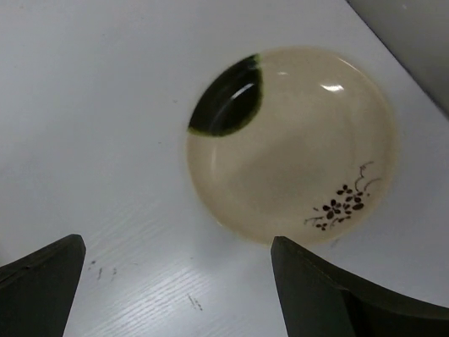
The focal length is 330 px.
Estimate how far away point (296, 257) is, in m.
0.12
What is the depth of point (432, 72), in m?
0.24
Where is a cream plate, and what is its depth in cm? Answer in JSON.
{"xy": [292, 140], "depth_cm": 25.8}
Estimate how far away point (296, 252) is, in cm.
11.9
